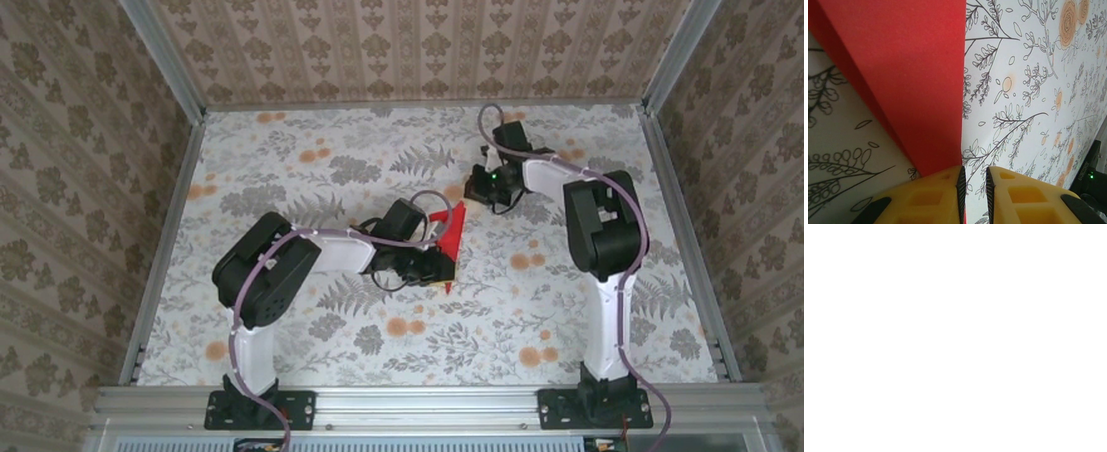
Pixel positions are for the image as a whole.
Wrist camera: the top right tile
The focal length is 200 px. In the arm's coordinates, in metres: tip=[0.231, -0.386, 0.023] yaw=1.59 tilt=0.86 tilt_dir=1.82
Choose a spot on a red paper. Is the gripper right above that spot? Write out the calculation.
Red paper: at (910, 57)
Spot straight below the gripper: (962, 168)
Error right in the image: about -0.027 m
Error up in the image: about 0.056 m
Image right, in the arm's axes = (cos(yaw), sin(yaw)) = (cos(1.59), sin(1.59)) = (-0.019, 1.000)
Image up, in the arm's axes = (-sin(yaw), cos(yaw)) = (-1.000, -0.019)
Move = error right * image right + error up * image up = -0.027 * (-0.019, 1.000) + 0.056 * (-1.000, -0.019) = (-0.055, -0.028) m
Target = tip + move = (0.231, -0.386) + (-0.055, -0.028) = (0.176, -0.414) m
Length of the move = sqrt((-0.055)^2 + (-0.028)^2) = 0.062 m
Lined up (within 0.02 m)? 0.062 >= 0.02, so no
